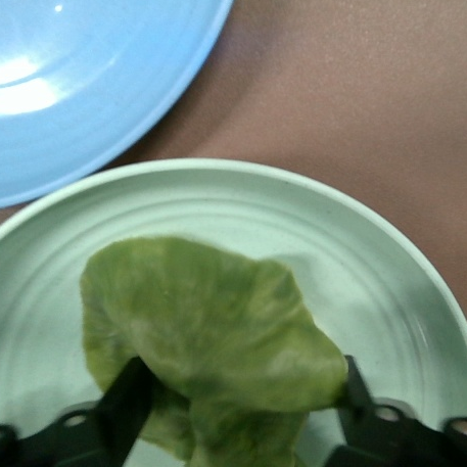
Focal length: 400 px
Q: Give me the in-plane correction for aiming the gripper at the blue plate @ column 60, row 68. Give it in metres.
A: left: 0.061, up: 0.116
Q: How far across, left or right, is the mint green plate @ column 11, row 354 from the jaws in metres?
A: left: 0.087
